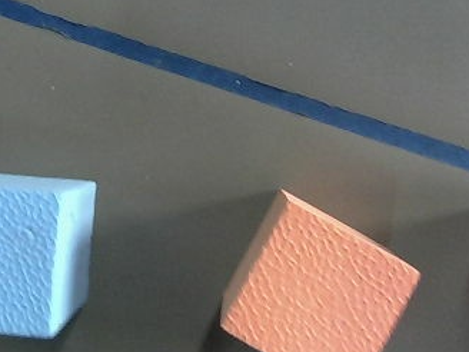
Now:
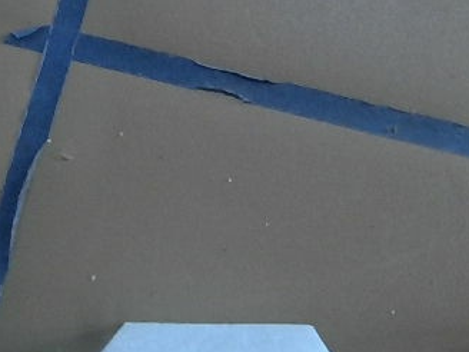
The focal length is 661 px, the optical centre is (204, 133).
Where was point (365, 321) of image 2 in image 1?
[129, 181]
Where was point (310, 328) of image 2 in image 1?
[93, 183]
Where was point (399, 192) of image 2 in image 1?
[159, 103]
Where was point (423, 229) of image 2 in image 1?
[171, 127]
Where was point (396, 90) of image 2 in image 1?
[163, 37]
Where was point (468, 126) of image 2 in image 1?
[206, 63]
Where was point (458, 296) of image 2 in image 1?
[188, 170]
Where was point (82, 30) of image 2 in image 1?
out of view
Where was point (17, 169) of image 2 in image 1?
out of view
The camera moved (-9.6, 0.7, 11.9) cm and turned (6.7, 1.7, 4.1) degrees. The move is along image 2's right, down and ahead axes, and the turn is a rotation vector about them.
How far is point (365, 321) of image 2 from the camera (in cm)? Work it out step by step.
In image 1: (129, 181)
Lens distortion: small
Corrected for the turn = (129, 181) rotated by (-6.7, -1.7, -4.1) degrees = (114, 266)
Disparity in x = 114 - 365 = -251 px
Pixels from centre = 114 - 204 = -90 px
Depth = (focal length * move right - pixels from centre * move ahead) / disparity = (661 * (-9.6) - (-90) * 11.9) / (-251) = (-6345.6 - (-1071)) / (-251) = -5274.6 / (-251) = 21.0 cm
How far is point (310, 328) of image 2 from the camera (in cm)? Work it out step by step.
In image 1: (93, 183)
Lens distortion: small
Corrected for the turn = (93, 183) rotated by (-6.7, -1.7, -4.1) degrees = (77, 271)
Disparity in x = 77 - 310 = -233 px
Pixels from centre = 77 - 204 = -127 px
Depth = (focal length * move right - pixels from centre * move ahead) / disparity = (661 * (-9.6) - (-127) * 11.9) / (-233) = (-6345.6 - (-1511.3)) / (-233) = -4834.3 / (-233) = 20.7 cm
